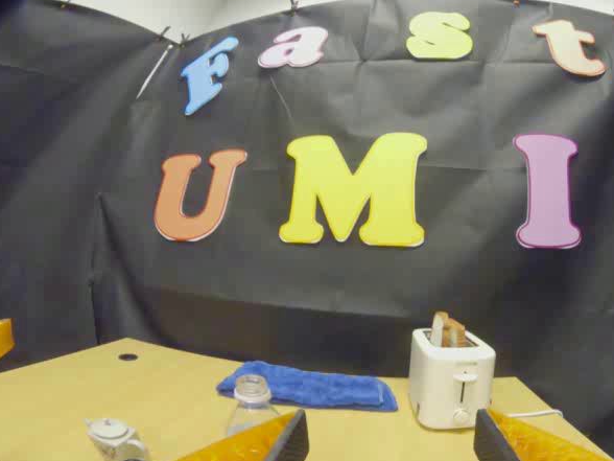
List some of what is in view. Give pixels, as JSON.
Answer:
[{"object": "water bottle", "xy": [255, 415]}]

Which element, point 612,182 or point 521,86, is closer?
point 612,182

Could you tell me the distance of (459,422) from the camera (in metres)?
0.42

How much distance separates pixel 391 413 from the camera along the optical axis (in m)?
0.53

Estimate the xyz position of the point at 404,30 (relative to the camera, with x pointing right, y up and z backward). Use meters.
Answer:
(0.256, 0.762, -0.896)

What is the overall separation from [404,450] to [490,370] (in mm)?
202

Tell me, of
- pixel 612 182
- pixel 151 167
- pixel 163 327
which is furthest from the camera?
pixel 151 167

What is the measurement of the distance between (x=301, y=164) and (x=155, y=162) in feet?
2.10

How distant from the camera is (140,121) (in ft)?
4.20

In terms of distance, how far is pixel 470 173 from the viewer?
704 mm

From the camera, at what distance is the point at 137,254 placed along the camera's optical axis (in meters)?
1.09

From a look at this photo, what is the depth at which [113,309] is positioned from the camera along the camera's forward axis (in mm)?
1126

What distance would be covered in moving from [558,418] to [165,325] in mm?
1102

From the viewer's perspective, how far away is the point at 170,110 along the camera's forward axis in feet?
3.99

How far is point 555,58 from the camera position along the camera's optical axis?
0.65 meters

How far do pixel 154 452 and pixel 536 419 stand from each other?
25.99 inches

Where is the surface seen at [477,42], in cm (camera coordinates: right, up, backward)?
(45.8, 68.4, -78.5)

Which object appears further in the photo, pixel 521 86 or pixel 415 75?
pixel 415 75
